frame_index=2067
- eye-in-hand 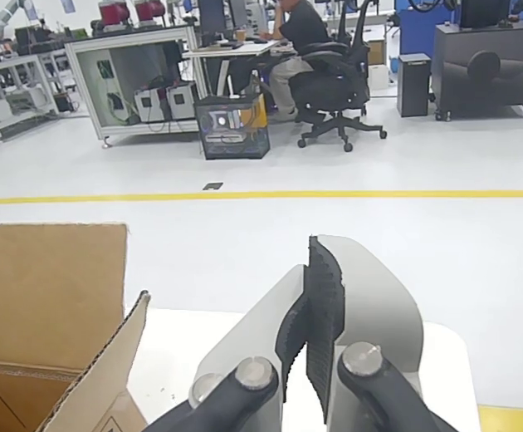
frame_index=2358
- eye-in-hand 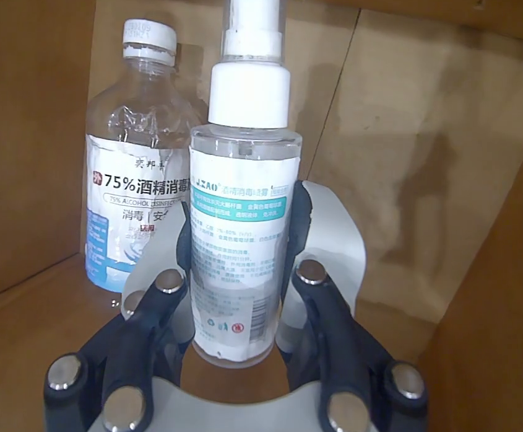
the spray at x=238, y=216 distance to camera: 0.1 m
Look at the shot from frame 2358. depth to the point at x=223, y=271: 0.1 m
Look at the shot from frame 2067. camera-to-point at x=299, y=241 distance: 1.9 m
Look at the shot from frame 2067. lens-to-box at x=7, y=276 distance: 0.4 m
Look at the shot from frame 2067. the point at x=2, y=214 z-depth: 2.8 m
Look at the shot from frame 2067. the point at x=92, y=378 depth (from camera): 0.2 m
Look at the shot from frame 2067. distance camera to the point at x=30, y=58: 4.8 m
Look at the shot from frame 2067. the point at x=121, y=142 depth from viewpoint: 3.9 m
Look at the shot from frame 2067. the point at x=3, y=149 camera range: 4.3 m
